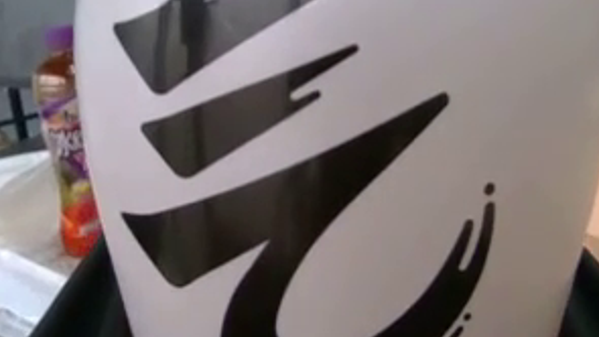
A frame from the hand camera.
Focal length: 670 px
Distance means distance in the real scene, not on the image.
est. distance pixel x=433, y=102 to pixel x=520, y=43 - 10 millimeters
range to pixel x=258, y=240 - 72 millimeters
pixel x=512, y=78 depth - 68 millimeters
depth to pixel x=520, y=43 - 67 millimeters
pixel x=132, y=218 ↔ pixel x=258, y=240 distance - 17 millimeters
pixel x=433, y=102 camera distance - 67 millimeters
